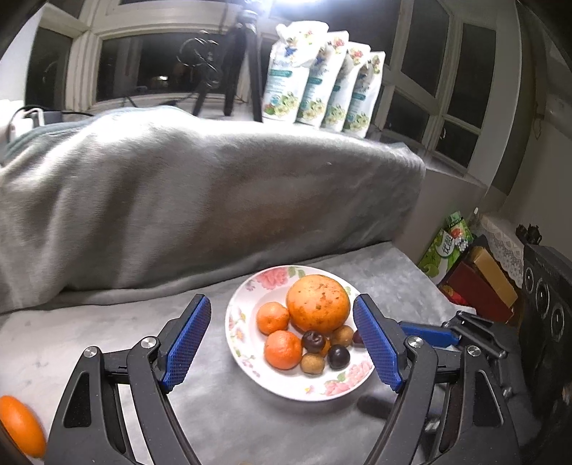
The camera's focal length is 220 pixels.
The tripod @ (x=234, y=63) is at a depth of 228mm.
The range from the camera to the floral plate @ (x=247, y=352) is 194mm.
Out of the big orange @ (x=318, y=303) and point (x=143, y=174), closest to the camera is point (x=143, y=174).
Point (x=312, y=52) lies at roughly 304mm from the camera.
